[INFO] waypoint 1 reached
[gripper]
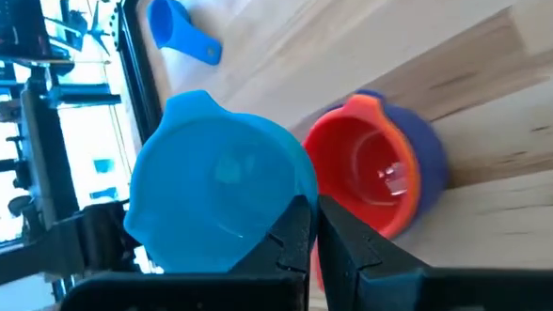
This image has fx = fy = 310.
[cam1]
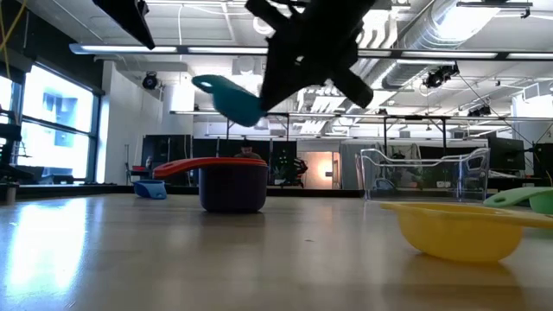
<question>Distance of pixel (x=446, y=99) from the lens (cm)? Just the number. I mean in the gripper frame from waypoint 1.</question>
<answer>18.5</answer>
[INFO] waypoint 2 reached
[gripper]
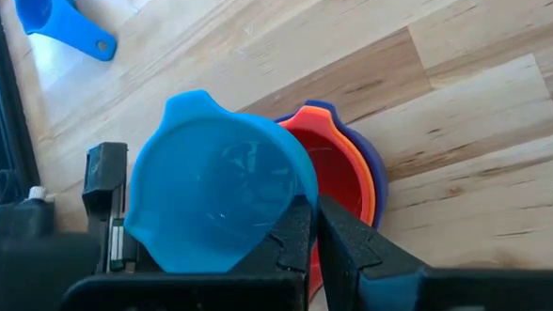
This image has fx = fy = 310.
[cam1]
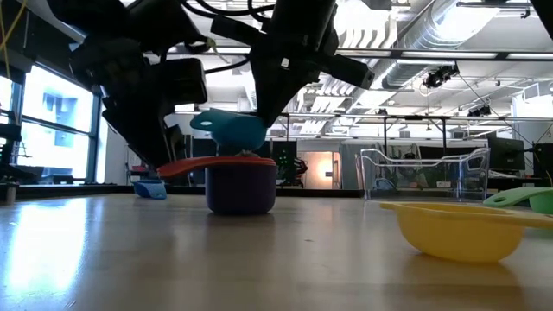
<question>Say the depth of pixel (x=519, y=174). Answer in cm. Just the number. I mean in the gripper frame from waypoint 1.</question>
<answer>16.3</answer>
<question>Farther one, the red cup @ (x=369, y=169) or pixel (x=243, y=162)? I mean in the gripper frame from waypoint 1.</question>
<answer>red cup @ (x=369, y=169)</answer>
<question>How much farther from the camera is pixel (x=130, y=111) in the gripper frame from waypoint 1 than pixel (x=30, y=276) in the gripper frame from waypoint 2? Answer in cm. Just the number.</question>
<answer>50.8</answer>
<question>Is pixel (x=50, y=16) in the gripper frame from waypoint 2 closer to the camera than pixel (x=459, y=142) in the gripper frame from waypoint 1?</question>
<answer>No</answer>
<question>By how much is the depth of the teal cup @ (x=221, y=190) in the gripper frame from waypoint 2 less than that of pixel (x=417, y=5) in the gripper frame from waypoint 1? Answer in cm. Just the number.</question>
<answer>5.6</answer>
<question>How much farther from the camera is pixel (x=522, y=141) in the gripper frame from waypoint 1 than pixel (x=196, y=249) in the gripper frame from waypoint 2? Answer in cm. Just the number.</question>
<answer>3.2</answer>
